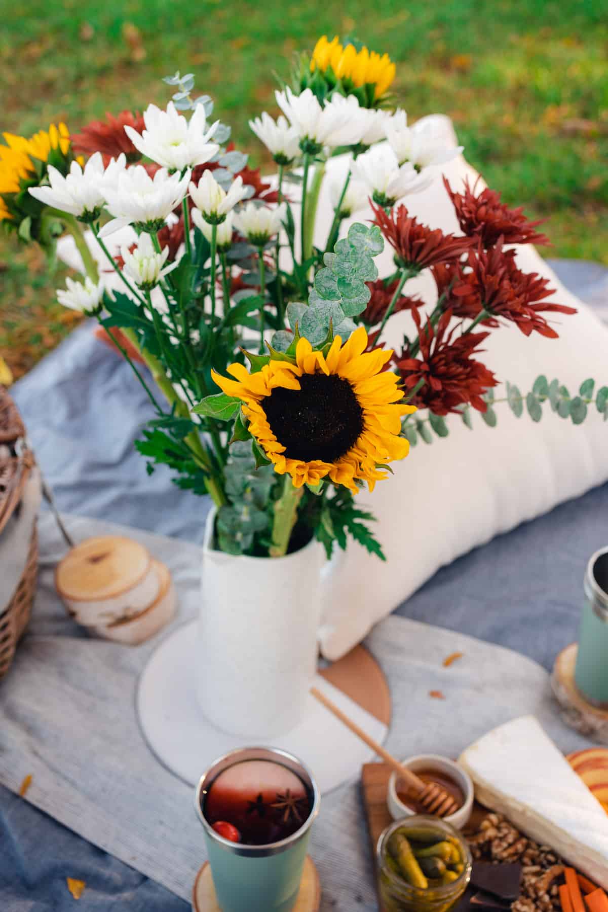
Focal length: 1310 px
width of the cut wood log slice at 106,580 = 9 centimetres
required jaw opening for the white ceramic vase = 10 centimetres
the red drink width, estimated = 8 centimetres
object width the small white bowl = 7 centimetres
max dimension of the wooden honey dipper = 15 centimetres
